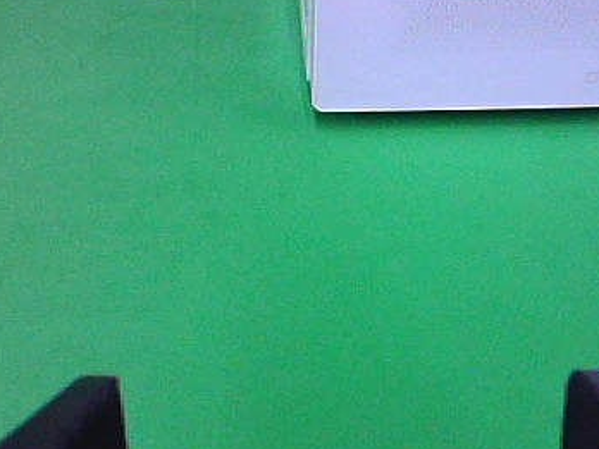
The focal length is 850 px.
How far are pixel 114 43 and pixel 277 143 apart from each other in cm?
15.7

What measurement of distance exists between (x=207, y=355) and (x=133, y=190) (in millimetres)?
127

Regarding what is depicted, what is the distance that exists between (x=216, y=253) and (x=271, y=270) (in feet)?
0.110

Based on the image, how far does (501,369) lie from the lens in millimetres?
410

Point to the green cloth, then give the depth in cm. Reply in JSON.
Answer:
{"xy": [57, 184], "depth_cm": 51.1}

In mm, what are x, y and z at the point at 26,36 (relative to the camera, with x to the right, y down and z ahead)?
(-191, -132, 609)

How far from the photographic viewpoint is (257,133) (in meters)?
0.532

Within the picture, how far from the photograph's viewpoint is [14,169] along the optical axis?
0.522m

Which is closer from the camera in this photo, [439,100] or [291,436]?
[291,436]

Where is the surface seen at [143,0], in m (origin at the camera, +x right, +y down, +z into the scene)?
(-0.114, -0.165, 0.632)

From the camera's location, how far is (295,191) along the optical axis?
1.632 ft

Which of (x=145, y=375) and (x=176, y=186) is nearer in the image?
(x=145, y=375)

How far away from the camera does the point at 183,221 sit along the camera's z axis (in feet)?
1.598

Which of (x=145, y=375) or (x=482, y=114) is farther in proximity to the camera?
(x=482, y=114)

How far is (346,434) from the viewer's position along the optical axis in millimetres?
392

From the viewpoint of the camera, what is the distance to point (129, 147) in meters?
0.529

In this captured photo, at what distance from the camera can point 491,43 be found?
48.9 cm

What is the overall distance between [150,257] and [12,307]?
74 mm
